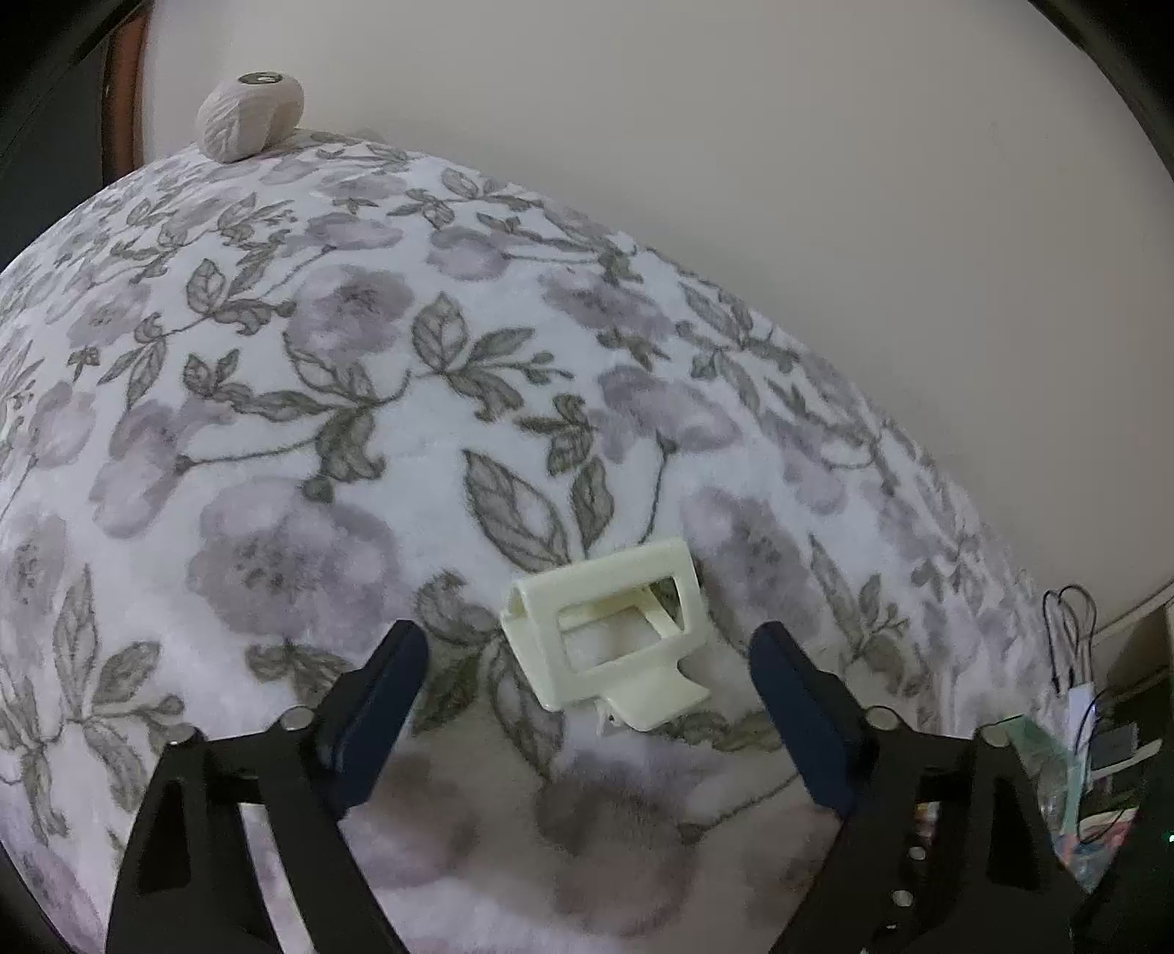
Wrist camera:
distance from the floral blanket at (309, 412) to the clip at (610, 639) is roughly 13.4 centimetres
The camera is separated from the clip by 13.7 centimetres.
A grasp on the clip requires a jaw opening of about 5.6 centimetres.
